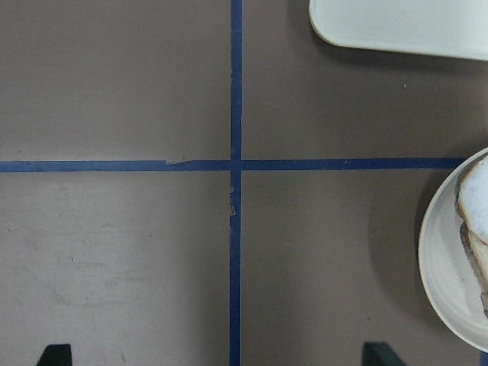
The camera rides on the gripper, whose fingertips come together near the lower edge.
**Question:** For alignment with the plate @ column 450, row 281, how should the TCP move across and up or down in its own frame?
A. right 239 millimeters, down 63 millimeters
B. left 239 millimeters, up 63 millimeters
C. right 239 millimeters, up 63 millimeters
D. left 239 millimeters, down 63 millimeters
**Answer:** A.

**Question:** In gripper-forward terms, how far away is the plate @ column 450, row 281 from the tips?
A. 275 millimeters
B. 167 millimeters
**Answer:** A.

